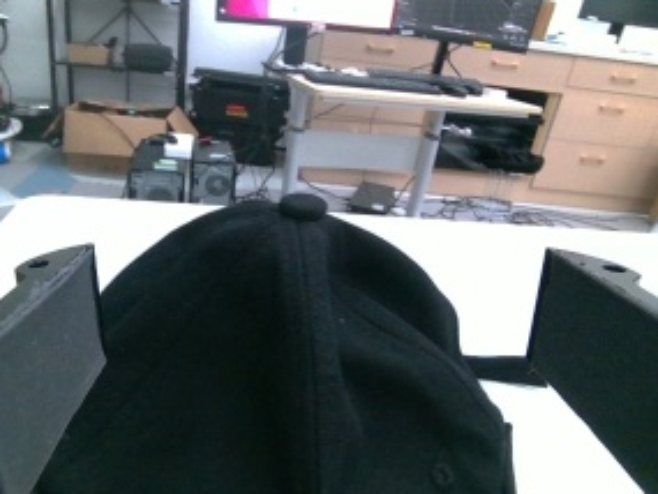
closest to cam between the cap near (296,372) and point (506,208)?
The cap near (296,372)
Is the distance from the camera to point (601,252) smaller than the distance from the camera to point (527,123)?
Yes
Depth to point (469,58), please.
Roughly 2.71 meters
Am I right that point (511,121) is closer to the camera than point (472,398), or not?
No
What depth does the camera see point (529,63) at?
Roughly 2.78 meters
how far away is point (472,398) from the cap near (296,372)
Roughly 0.07 meters
